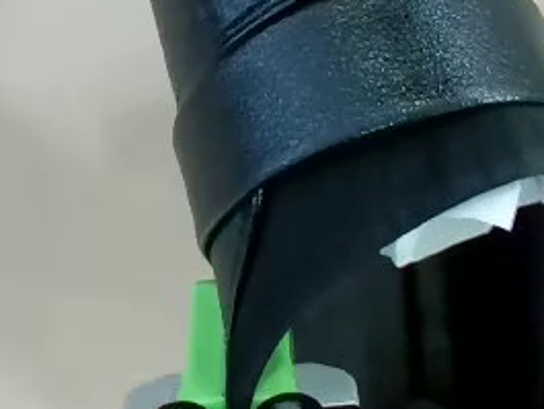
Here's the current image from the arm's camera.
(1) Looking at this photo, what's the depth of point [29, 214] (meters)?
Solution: It's about 0.332 meters away.
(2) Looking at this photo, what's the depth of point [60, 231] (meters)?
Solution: It's about 0.336 meters away.
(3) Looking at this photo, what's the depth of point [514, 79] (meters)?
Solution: It's about 0.105 meters away.
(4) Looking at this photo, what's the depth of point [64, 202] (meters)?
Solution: It's about 0.332 meters away.
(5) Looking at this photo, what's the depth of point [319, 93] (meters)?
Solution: It's about 0.106 meters away.
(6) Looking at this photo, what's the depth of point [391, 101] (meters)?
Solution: It's about 0.103 meters away.
